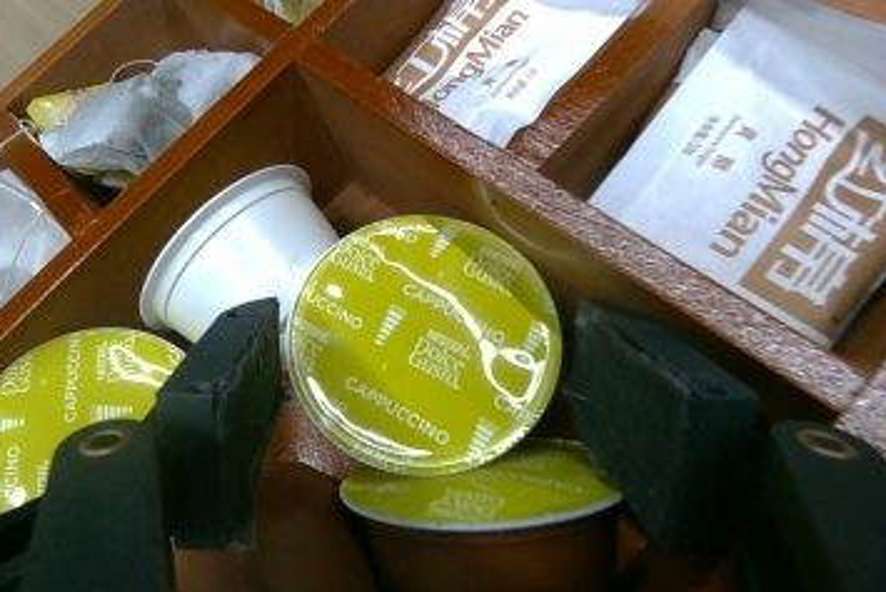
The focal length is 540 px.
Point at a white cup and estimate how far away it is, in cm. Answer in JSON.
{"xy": [240, 256], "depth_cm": 11.3}
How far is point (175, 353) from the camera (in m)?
0.127
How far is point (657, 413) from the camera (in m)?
0.068
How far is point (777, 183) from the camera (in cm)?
9.6
